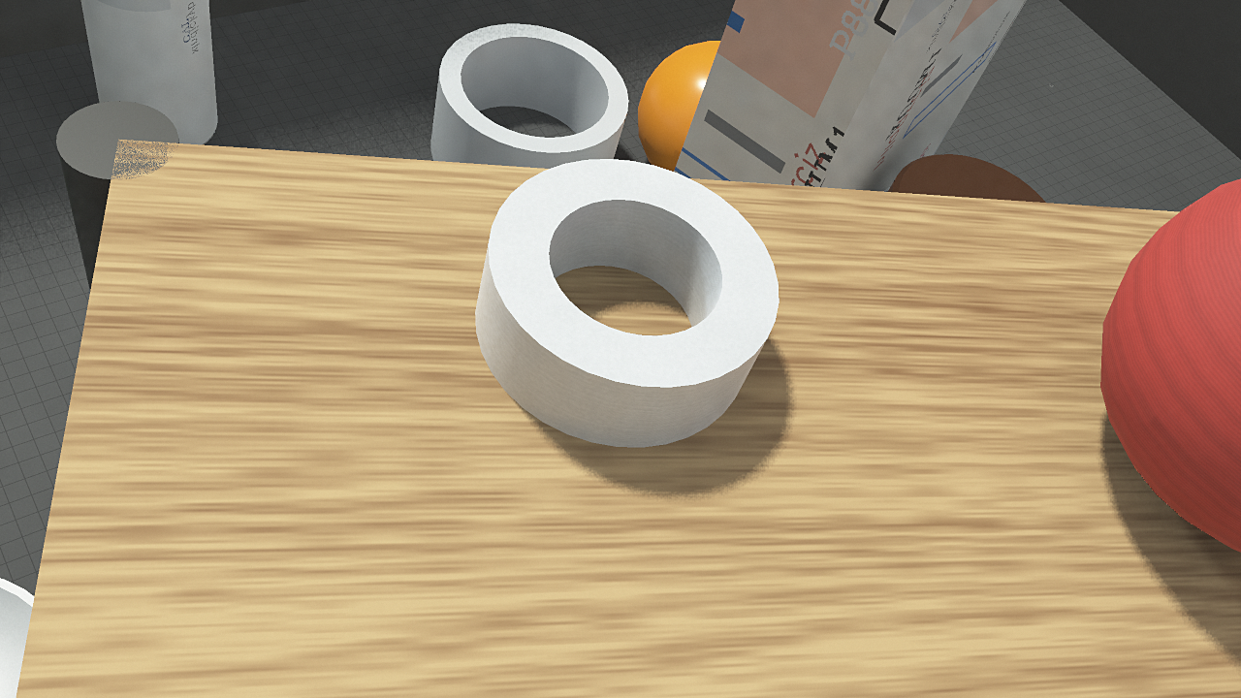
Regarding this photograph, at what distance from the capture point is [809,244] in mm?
243

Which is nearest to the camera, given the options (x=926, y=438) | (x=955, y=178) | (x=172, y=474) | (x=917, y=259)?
(x=172, y=474)

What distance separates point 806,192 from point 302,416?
0.404ft

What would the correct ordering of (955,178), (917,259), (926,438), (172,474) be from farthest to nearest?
(955,178) → (917,259) → (926,438) → (172,474)

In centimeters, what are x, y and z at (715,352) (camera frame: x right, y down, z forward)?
(1.6, 0.1, 19.4)

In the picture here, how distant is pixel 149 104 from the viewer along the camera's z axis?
0.52 metres

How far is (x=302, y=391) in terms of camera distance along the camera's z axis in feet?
0.63

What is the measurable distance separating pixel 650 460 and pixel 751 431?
0.02 m

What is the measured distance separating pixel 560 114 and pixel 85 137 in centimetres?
42.8

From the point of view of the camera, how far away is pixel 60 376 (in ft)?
1.54

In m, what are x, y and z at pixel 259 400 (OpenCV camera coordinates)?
(-0.061, 0.009, 0.190)

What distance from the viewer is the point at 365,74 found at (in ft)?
2.03

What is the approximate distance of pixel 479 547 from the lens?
18.3 cm

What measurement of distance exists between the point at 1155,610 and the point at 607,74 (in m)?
0.44

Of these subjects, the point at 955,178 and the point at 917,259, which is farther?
the point at 955,178

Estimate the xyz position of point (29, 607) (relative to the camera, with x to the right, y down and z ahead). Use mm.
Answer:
(-204, 89, 388)

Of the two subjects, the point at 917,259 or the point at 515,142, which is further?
the point at 515,142

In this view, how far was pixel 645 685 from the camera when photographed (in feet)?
0.57

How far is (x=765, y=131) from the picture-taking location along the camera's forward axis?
389mm

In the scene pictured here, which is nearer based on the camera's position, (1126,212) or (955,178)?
(1126,212)

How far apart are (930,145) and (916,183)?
111mm

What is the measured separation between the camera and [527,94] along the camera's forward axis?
2.048 ft

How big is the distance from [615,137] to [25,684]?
44.8 centimetres
